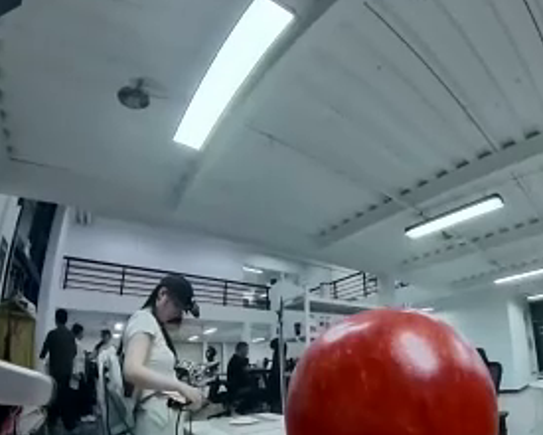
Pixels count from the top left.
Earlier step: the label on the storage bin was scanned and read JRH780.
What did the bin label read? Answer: The bin label read JRH780.
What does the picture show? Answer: A shiny red round object sits close to the camera in a large, bright workspace, with a woman in a dark cap and other people behind it.
Q: distance between the spot at <399, 256> and the apple located at <393, 416> (m)? Answer: roughly 4.95 m
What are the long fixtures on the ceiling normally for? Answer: Lighting the room.
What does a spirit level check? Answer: It checks whether a surface is perfectly horizontal or vertical.
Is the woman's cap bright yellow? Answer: No, it's dark.
Guess how far the apple located at <393, 416> is from the lens. Measure in m. Answer: 0.06 m.
